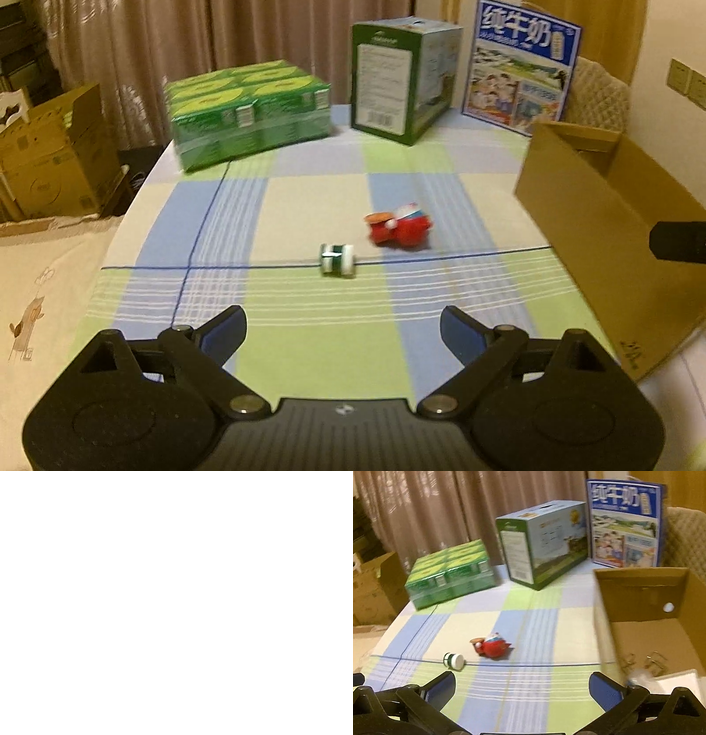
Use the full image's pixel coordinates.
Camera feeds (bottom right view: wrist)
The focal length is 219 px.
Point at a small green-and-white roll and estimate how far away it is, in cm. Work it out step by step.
Location: (454, 661)
Opposite edges: (442, 659), (465, 664)
Span in the image = √((465 − 442)² + (664 − 659)²) = 24 px
Real span ≈ 4.7 cm
Depth = focal length × real span / span in the image = 219 × 4.7 / 24 = 42.9 cm
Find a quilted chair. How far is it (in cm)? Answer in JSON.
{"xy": [698, 543], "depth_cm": 52.8}
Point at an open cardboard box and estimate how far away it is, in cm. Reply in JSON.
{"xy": [654, 592], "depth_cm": 37.9}
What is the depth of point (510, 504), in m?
1.365
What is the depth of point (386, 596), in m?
1.077
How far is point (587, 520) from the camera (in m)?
0.635
